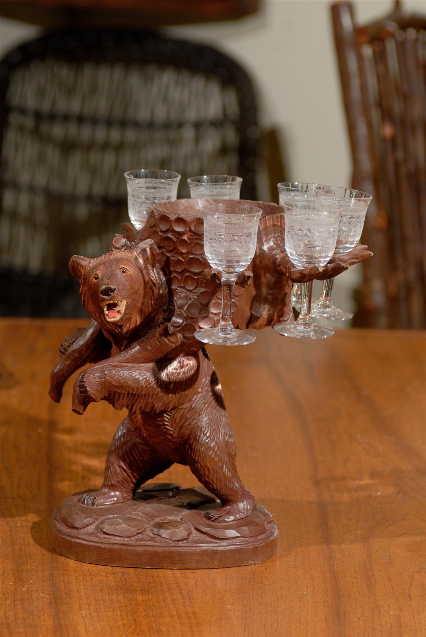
the carved wooden bear depth (inches)	39
max-extent winner the carved wooden bear vs the oval carved wooden base	carved wooden bear
measured depth of the etched cordial glass near x=230, y=262 (inches)	37
the etched cordial glass near x=230, y=262 measured length (inches)	4
the glass foot near x=224, y=339 distance from lens (inches)	36
the glass foot near x=224, y=339 ↔ the carved wooden bear near x=150, y=385 distance (inches)	4
